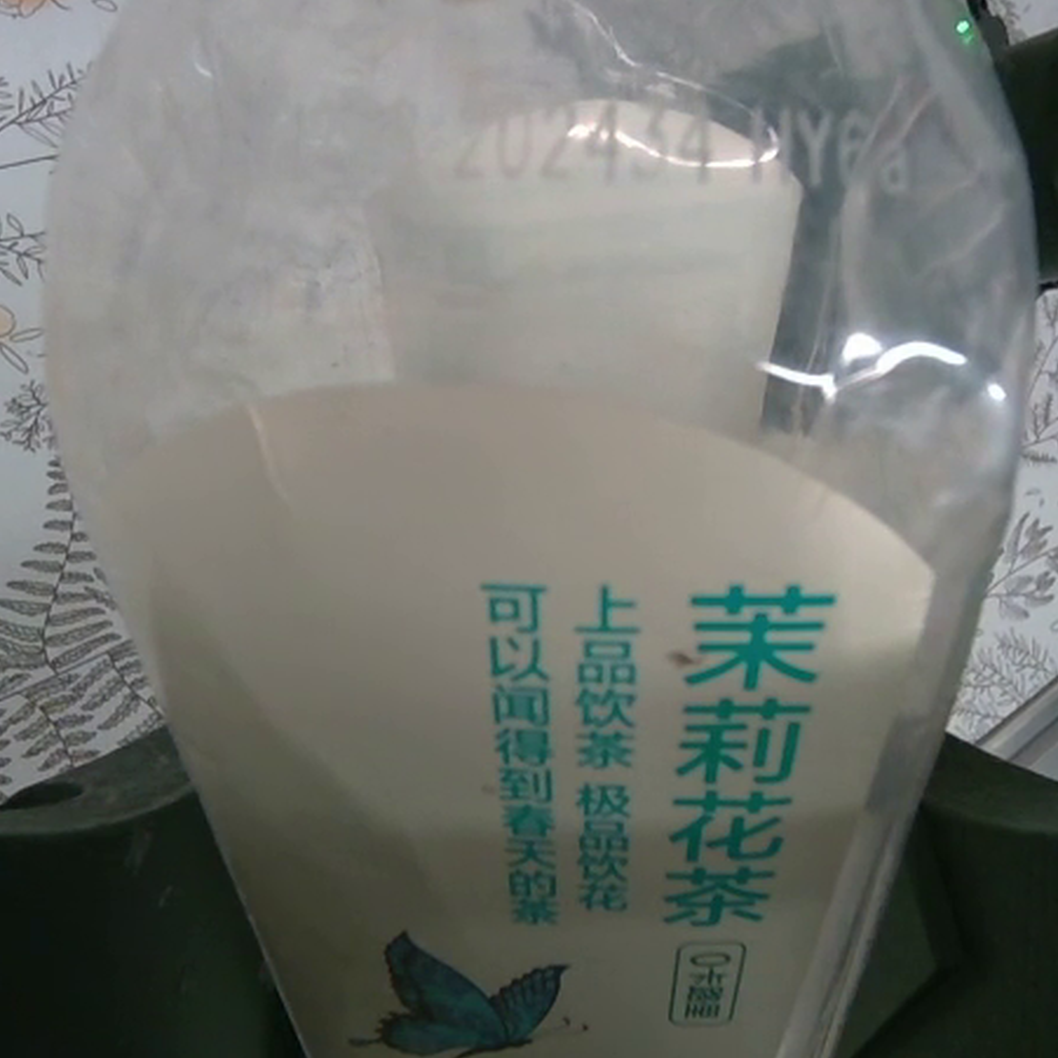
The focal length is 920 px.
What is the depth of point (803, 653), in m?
0.06
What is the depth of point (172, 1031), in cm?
6.8
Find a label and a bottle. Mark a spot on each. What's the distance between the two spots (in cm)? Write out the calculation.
Label: at (533, 674), depth ≈ 6.3 cm
Bottle: at (552, 763), depth ≈ 6.6 cm
Gap in the image plane ≈ 0.7 cm
Depth gap = 6.6 − 6.3 = 0.3 cm
Total distance = √(gap in the image plane² + depth gap²) = √(0.7² + 0.3²) = 0.8 cm
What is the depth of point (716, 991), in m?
0.08
